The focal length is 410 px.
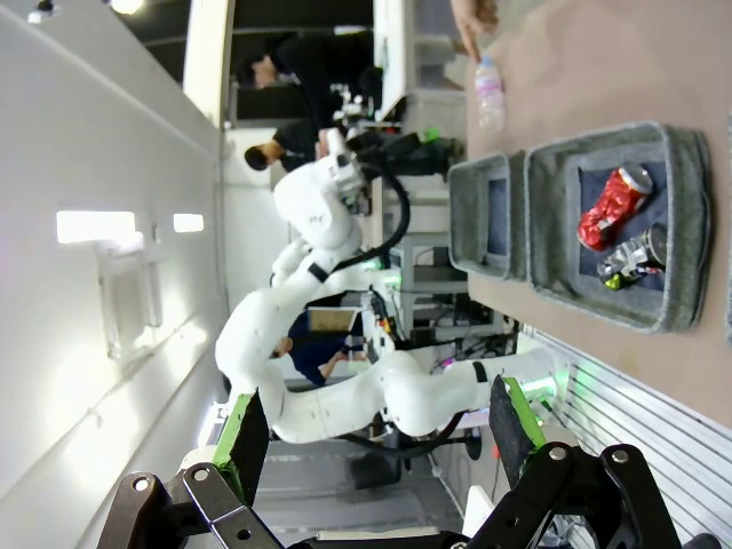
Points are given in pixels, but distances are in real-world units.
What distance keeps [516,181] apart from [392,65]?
4.508 feet

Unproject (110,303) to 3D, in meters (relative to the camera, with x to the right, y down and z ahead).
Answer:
(-1.635, 0.129, 2.364)

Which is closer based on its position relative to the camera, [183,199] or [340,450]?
[183,199]

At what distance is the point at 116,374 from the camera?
2.340m

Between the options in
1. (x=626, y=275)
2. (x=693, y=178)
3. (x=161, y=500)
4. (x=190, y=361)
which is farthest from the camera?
(x=190, y=361)

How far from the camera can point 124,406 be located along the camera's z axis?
2.387 metres

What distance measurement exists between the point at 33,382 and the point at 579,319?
6.914 ft

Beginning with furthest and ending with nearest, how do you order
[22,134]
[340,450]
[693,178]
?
1. [340,450]
2. [22,134]
3. [693,178]

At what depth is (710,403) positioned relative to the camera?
329 mm

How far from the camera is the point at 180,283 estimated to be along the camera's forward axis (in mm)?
3799

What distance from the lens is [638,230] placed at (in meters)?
0.450

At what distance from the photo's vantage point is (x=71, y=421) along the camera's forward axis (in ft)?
5.697

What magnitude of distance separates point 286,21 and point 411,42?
4.894 meters

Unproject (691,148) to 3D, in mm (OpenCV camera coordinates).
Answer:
(339, -140, 320)

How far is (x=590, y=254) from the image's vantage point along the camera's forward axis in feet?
1.827

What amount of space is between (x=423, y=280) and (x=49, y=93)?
7.981 ft

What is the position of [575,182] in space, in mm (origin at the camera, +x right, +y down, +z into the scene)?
(322, -154, 568)

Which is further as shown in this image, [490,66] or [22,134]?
[22,134]

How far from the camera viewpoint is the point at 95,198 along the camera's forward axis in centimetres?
221.3

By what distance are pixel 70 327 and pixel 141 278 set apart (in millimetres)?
1074

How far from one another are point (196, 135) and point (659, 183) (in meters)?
4.833

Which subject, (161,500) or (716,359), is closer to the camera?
(161,500)

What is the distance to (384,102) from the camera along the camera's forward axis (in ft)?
6.285
